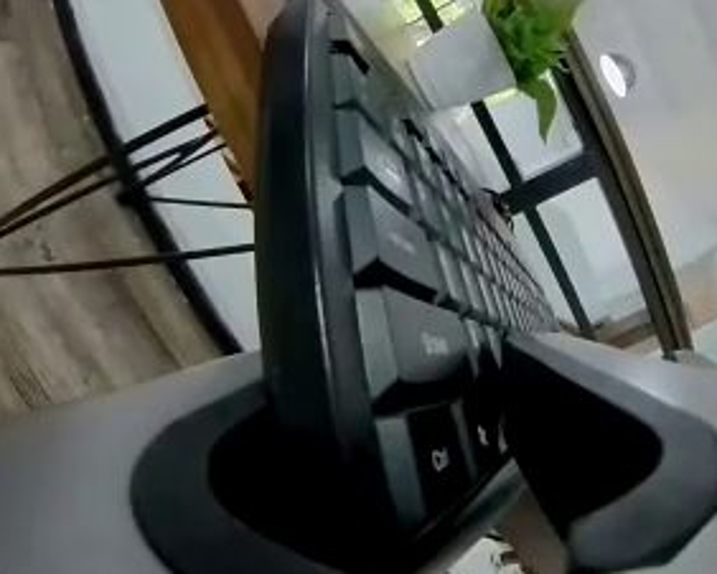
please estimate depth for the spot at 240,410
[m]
about 0.085 meters
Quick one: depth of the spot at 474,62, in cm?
about 31.9 centimeters
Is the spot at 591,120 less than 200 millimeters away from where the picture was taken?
no
